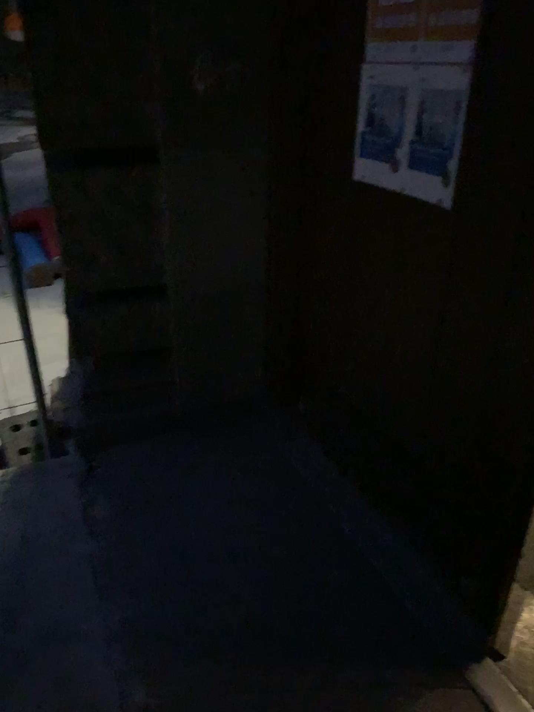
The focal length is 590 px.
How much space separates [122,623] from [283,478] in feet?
2.61

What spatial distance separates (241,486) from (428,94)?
4.78ft

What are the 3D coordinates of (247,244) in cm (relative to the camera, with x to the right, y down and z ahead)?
(-7, -39, 225)

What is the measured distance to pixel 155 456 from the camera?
2.37 m

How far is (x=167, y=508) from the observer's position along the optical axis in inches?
82.4

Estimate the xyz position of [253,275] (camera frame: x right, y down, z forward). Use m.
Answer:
(-0.05, -0.29, 2.32)

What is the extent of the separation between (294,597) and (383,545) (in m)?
0.36

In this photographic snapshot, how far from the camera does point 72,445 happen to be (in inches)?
95.4

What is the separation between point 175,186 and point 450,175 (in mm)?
1039

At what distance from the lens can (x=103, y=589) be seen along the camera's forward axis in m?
1.78

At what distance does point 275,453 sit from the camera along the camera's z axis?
2.39 m

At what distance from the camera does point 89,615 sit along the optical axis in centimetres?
170

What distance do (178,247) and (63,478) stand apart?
980 mm

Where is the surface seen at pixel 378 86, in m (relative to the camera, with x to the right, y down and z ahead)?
(0.31, -0.71, 1.60)

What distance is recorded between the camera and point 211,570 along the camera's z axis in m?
1.84

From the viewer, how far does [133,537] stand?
197 centimetres

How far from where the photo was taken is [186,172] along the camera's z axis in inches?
81.1

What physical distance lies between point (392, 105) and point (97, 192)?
106 centimetres
